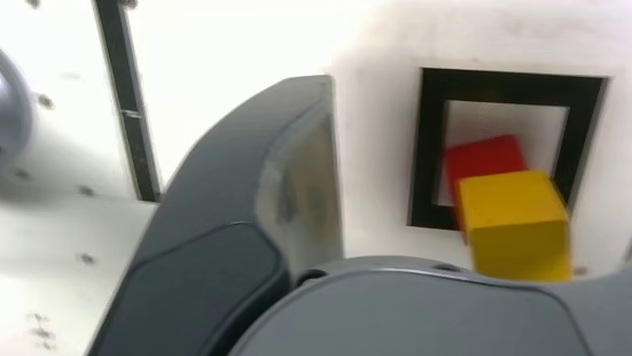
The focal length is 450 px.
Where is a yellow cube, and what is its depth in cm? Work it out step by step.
Position in the image: (516, 218)
Edges: (467, 230), (568, 224)
Span in the image = √((568 - 467)² + (230 - 224)²) = 101 px
Physical span ≈ 4.1 cm
Distance from the camera = focal length · physical span / span in the image = 450 · 4.1 / 101 = 18.3 cm
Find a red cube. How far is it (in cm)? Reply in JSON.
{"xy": [496, 155], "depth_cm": 24.1}
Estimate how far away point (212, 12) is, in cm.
25.2
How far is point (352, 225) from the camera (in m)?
0.30
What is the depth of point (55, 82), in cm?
28.8
